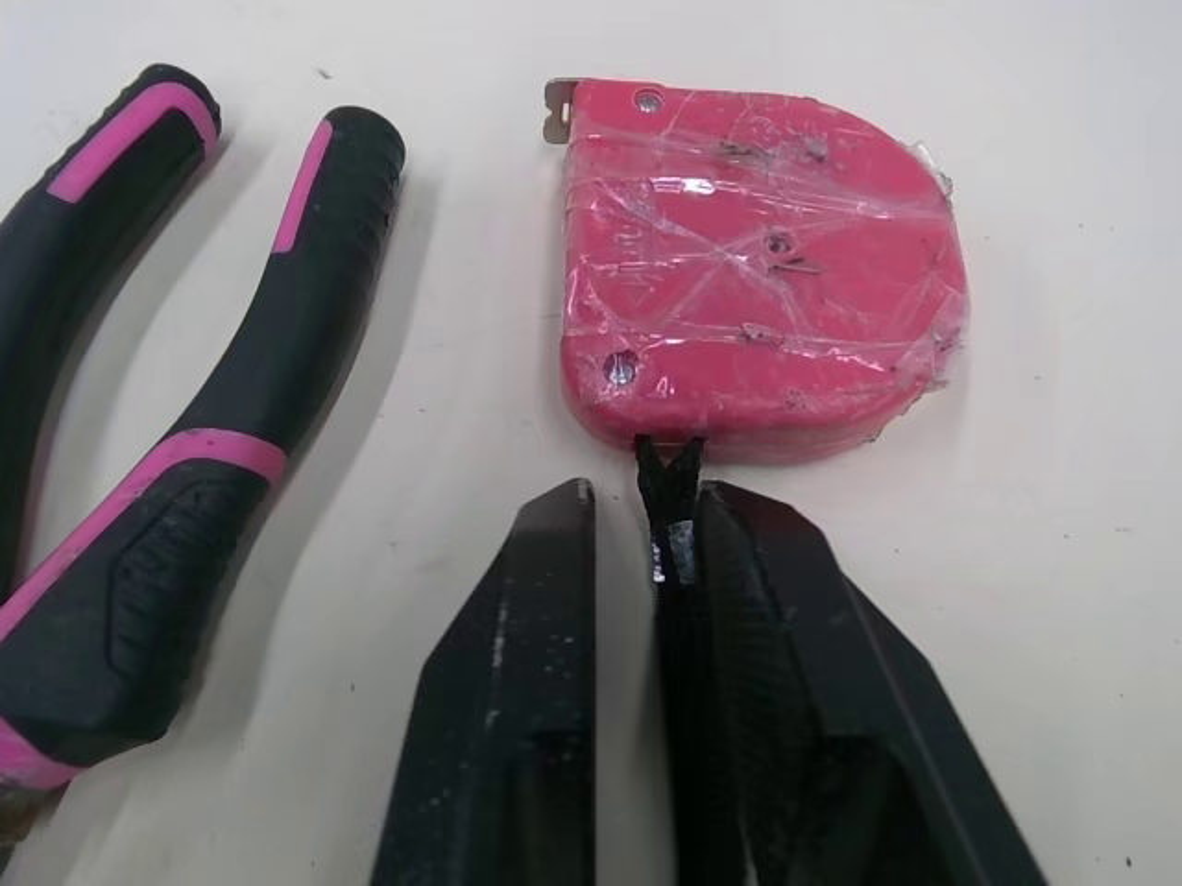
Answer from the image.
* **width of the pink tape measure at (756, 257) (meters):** 0.057
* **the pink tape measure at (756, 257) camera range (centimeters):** 10.1
